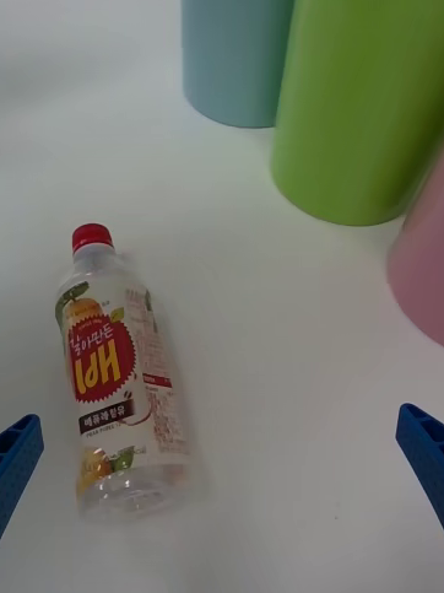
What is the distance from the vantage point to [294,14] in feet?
1.184

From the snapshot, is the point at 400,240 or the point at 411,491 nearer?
the point at 411,491

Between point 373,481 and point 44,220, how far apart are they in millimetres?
345

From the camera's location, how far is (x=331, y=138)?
0.385 metres

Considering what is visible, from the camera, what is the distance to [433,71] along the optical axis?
12.64 inches

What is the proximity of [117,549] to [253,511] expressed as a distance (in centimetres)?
8.8

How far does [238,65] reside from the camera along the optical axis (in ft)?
1.520

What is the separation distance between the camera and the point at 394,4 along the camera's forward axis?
0.286 meters

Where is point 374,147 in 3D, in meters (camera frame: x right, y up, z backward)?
(0.121, 0.118, -0.380)

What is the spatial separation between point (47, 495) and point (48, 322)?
13.0cm

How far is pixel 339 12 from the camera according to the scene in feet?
1.016

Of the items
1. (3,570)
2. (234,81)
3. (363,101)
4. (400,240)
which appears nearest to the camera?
(3,570)

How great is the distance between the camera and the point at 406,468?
0.335 m

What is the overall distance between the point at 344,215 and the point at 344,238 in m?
0.021

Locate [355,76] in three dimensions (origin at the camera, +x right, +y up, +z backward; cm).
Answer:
(9.4, 15.5, -33.7)

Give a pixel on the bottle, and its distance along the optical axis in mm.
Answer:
(122,383), 285 mm

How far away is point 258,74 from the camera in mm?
469

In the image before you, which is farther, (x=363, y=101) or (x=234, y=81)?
(x=234, y=81)
